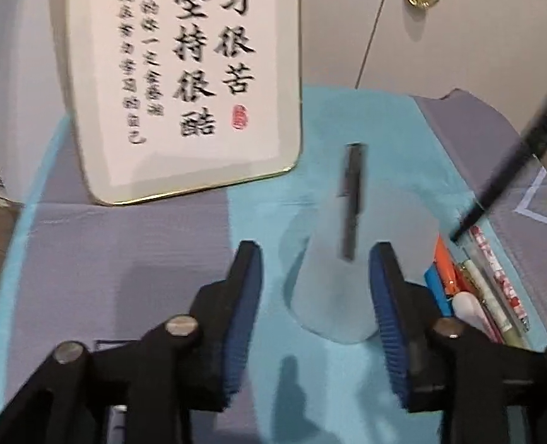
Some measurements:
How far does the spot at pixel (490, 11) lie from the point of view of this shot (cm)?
55 centimeters.
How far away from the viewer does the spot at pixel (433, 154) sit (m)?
0.40 meters.
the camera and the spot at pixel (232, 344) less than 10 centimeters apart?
Yes.
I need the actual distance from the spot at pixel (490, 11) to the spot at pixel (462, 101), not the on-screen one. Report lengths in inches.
9 inches.
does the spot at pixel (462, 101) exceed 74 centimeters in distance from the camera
No.
